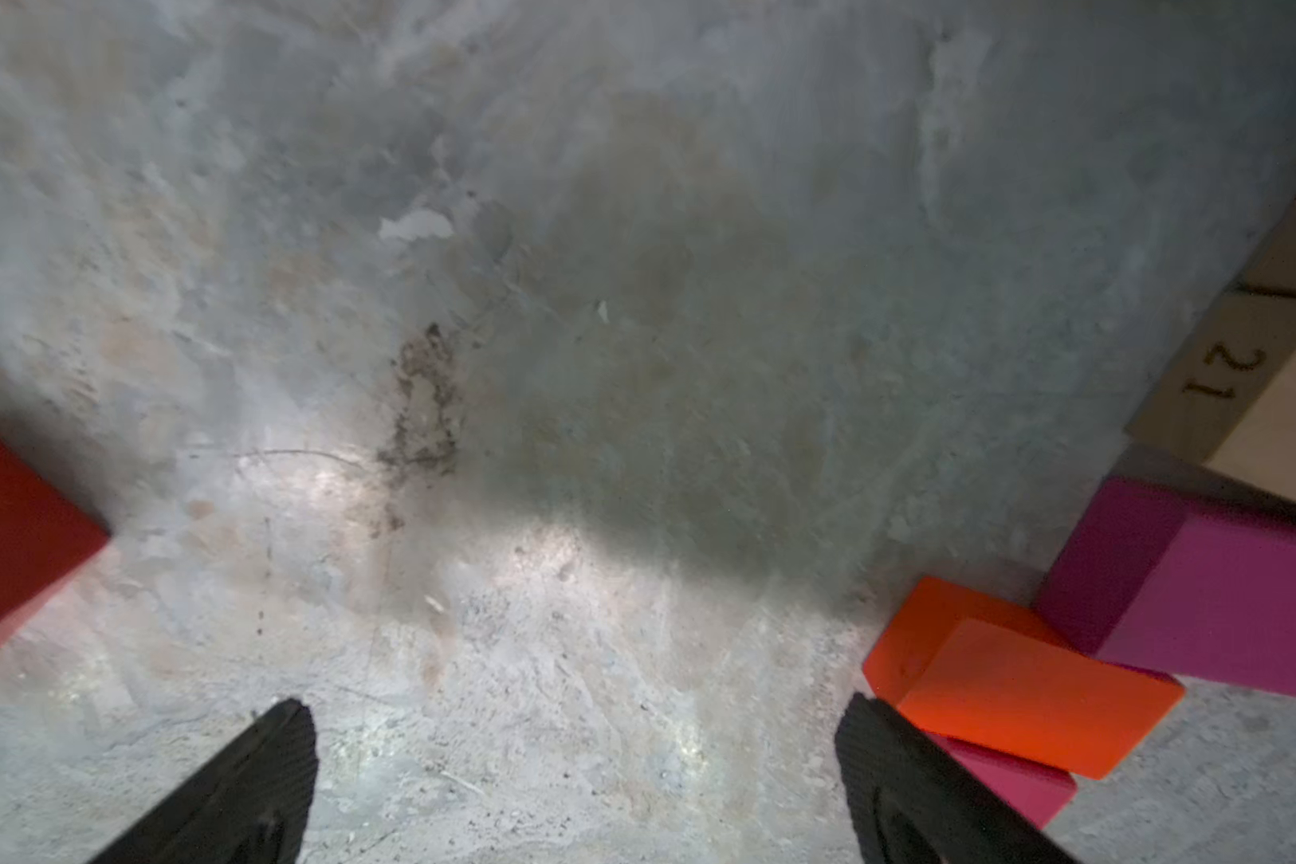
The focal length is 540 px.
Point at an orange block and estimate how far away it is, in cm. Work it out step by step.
Pixel: (969, 661)
Opposite edges: (882, 636), (1149, 731)
Apparent size = √((1149 - 882)² + (731 - 636)²) = 283 px
Real size ≈ 5.6 cm
Depth = focal length · real size / apparent size = 540 · 5.6 / 283 = 10.7 cm
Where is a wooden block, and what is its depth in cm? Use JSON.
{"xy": [1182, 585], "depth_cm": 9.6}
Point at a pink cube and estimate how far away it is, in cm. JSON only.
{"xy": [1038, 788], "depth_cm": 11.5}
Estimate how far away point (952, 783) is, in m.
0.07
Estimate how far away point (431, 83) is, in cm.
8.2
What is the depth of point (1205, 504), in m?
0.10
